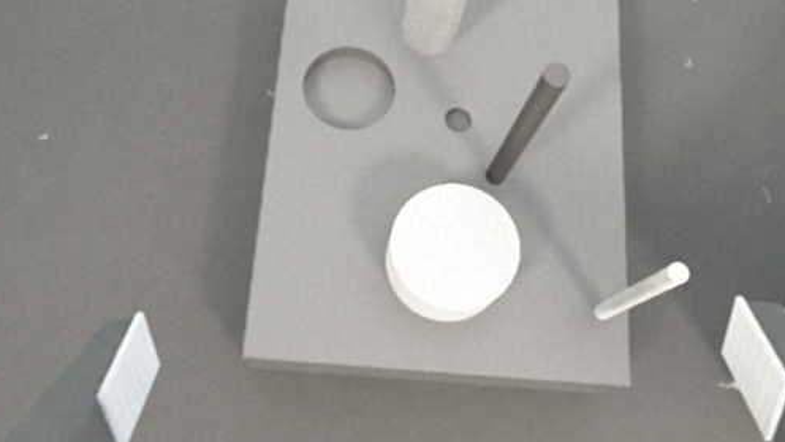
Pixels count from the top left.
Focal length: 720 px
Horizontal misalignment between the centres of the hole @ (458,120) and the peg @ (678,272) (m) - 0.069m
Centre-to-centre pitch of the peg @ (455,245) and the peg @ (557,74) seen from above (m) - 0.030m
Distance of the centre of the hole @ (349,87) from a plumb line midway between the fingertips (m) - 0.089m
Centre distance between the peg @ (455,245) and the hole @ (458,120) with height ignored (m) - 0.044m
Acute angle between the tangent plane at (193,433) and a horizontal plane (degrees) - 0 deg
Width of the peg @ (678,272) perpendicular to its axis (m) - 0.004m
